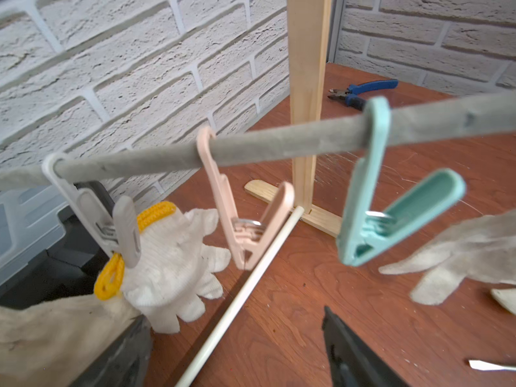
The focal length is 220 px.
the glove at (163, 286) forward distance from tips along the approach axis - 3 inches
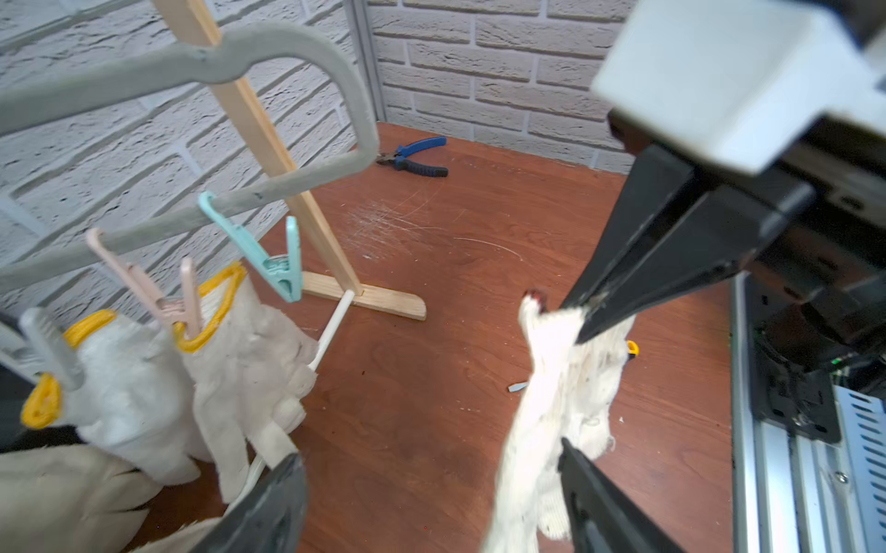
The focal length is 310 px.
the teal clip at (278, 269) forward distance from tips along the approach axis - 5 inches
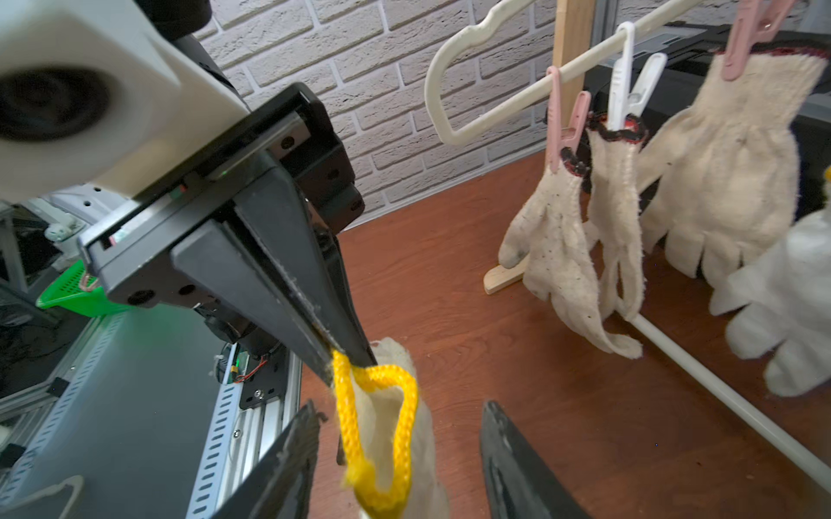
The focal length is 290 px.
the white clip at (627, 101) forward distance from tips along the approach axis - 8 inches
